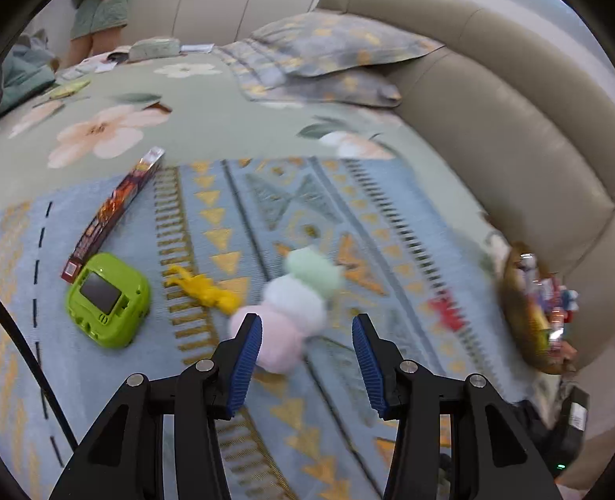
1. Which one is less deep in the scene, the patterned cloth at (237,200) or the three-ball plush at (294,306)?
three-ball plush
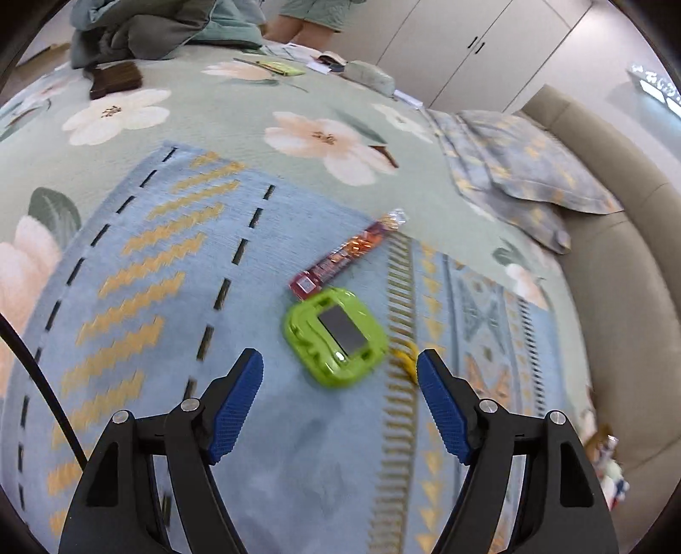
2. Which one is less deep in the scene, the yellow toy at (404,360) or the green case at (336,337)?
green case
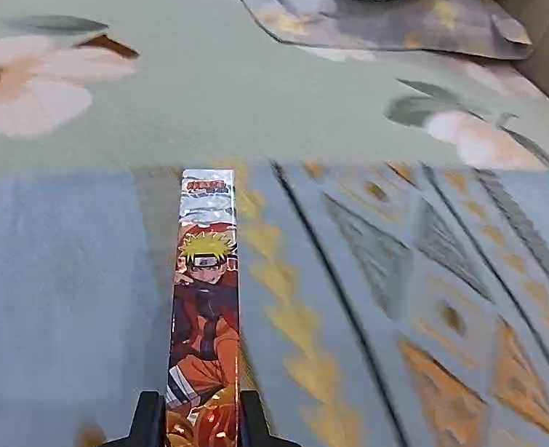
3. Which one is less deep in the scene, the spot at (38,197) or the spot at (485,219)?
spot at (38,197)
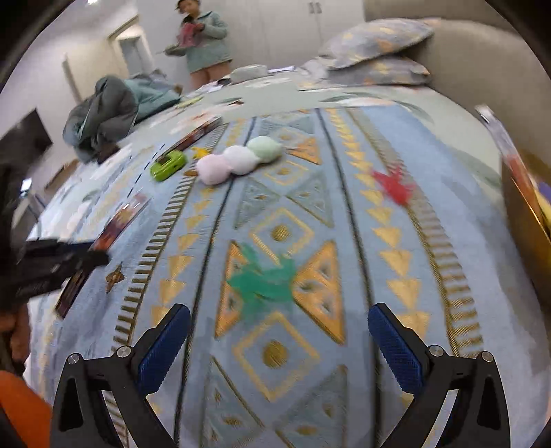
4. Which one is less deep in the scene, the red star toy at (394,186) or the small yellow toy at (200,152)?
red star toy
